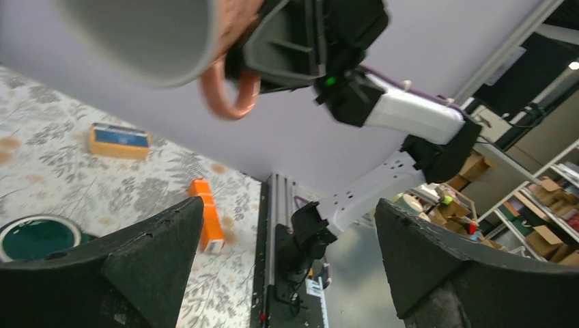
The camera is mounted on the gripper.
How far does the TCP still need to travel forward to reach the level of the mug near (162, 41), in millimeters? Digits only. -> 50
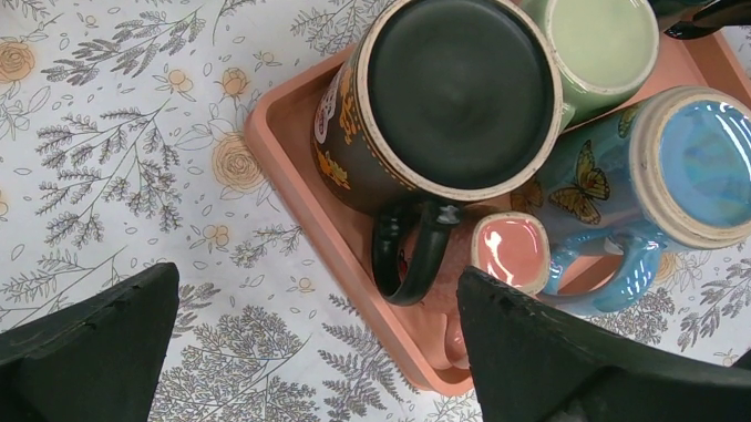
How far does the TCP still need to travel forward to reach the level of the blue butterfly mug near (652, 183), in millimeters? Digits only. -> 76
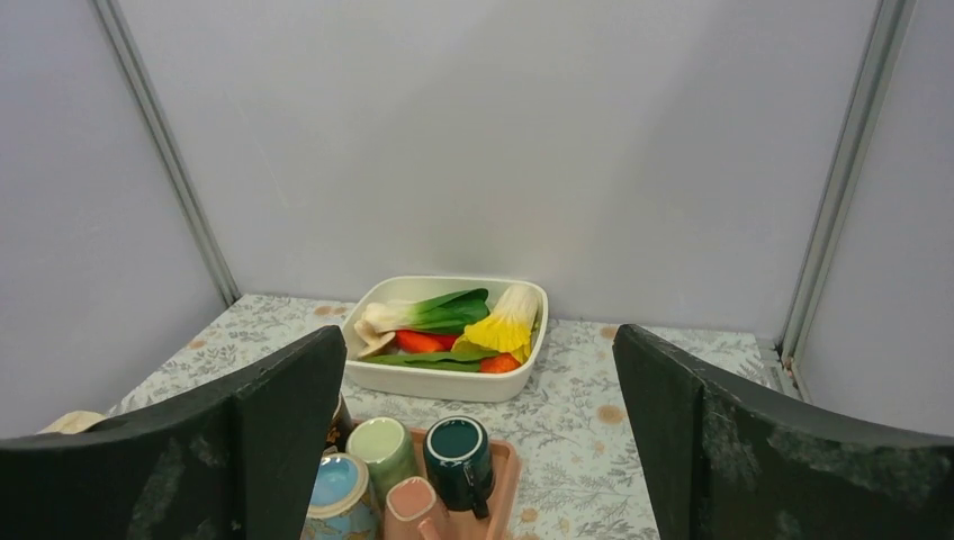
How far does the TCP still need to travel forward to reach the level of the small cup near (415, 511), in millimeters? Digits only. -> 54
